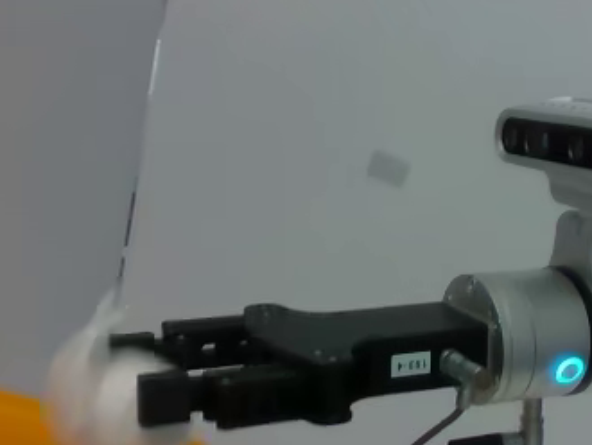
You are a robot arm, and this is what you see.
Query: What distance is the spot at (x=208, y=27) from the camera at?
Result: Looks like 33.3 in.
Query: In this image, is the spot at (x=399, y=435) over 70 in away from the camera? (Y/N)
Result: N.
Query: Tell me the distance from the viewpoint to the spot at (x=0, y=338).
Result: Roughly 28.1 in from the viewpoint.
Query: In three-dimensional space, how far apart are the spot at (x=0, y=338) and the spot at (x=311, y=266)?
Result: That's roughly 9.3 in.
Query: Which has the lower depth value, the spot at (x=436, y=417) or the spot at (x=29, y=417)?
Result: That's the spot at (x=29, y=417).
